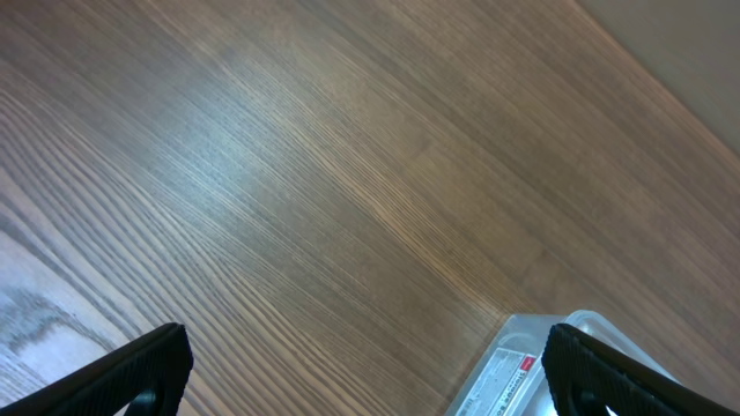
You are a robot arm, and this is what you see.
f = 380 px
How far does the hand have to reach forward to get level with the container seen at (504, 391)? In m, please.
0.12 metres
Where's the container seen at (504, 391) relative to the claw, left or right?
right
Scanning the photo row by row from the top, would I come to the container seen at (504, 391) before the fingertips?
no
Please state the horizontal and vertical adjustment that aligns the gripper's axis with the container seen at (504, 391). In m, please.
0.10 metres right; 0.17 metres down
